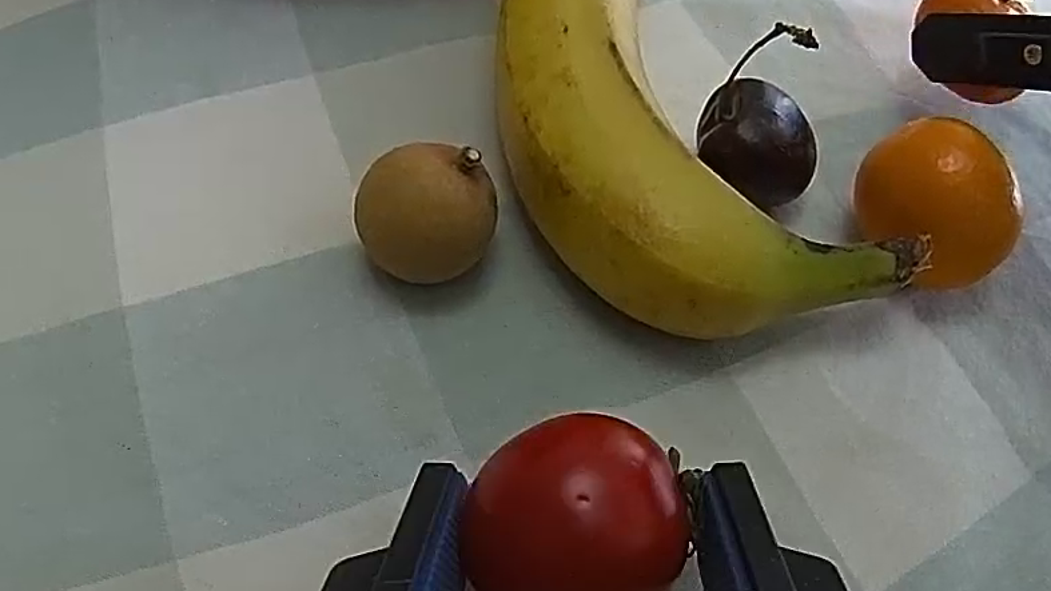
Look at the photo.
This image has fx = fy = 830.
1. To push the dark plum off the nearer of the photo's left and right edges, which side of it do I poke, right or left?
Left
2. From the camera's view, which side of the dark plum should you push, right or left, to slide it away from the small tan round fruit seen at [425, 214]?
Left
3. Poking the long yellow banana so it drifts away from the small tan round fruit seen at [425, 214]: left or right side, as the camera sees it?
Left
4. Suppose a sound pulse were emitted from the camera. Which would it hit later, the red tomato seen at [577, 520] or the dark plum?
The dark plum
